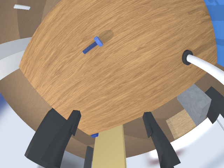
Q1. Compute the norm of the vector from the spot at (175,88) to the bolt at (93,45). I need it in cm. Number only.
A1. 54

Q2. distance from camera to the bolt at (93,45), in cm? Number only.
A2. 34

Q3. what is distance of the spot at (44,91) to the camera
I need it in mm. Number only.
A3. 492

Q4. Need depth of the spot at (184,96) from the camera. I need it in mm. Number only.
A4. 1062

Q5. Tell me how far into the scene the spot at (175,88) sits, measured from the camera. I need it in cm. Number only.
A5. 47

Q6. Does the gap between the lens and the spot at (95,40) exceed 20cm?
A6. Yes.

